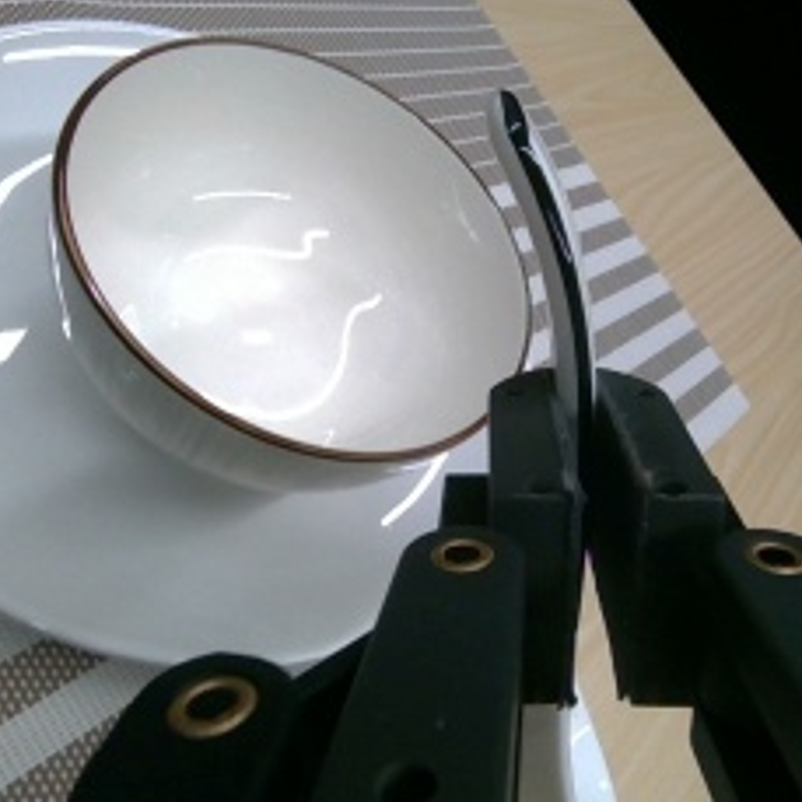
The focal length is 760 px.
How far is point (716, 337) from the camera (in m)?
0.392
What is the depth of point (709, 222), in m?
0.444
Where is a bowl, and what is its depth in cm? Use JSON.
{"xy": [288, 271], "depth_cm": 22.0}
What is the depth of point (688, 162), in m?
0.461
